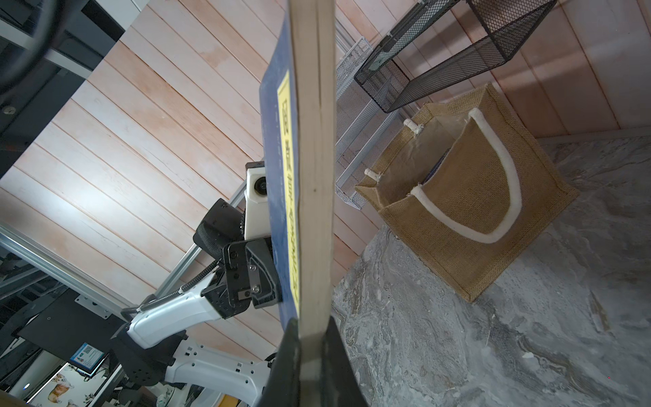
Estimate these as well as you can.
The distance between the lens and the surface at (47, 223) is 0.667m.
The Euclidean distance from the surface at (238, 262) to the bag located at (476, 197) measures 0.380m.
Between the surface at (238, 262) and the bag located at (476, 197), the one closer to the camera is the surface at (238, 262).
Going straight from the surface at (543, 77) to the surface at (505, 70) covers 0.067m.
